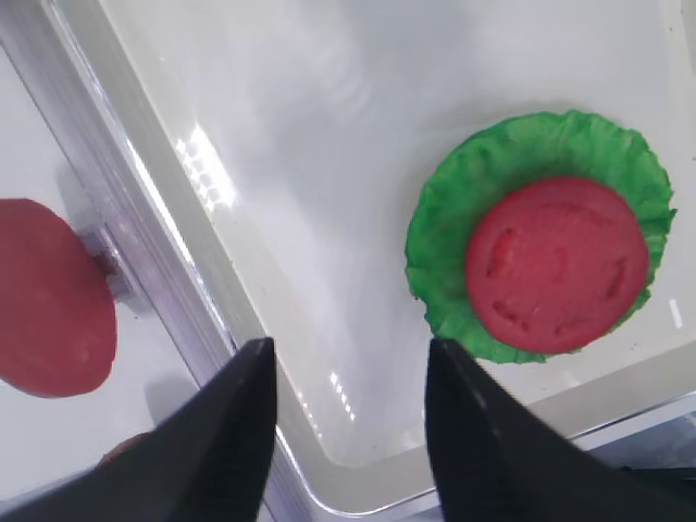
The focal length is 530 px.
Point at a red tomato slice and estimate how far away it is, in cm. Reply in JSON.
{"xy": [557, 263], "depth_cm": 23.2}
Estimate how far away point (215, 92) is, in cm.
23.3
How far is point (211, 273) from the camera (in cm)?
25.8
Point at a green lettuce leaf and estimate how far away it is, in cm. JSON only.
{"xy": [533, 147], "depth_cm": 22.8}
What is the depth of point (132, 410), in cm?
27.8
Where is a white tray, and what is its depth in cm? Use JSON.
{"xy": [306, 114], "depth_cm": 23.7}
